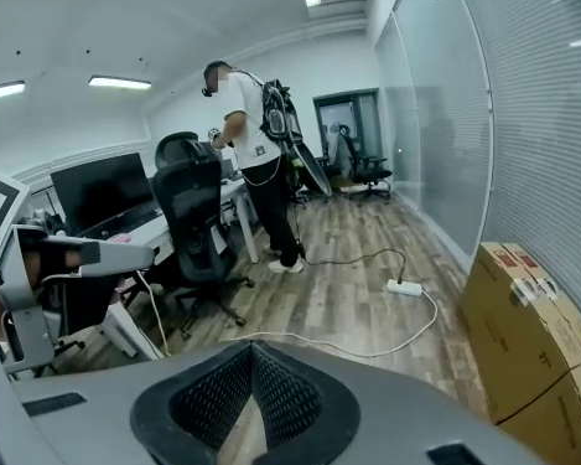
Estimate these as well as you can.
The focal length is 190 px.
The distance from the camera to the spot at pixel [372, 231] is 198.9 centimeters.
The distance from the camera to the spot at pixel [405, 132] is 220.1 centimeters.
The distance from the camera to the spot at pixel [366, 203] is 275.7 centimeters.
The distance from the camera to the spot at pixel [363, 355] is 83.1 centimeters.
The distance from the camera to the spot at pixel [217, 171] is 102.9 centimeters.
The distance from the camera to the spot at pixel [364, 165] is 266.6 centimeters.
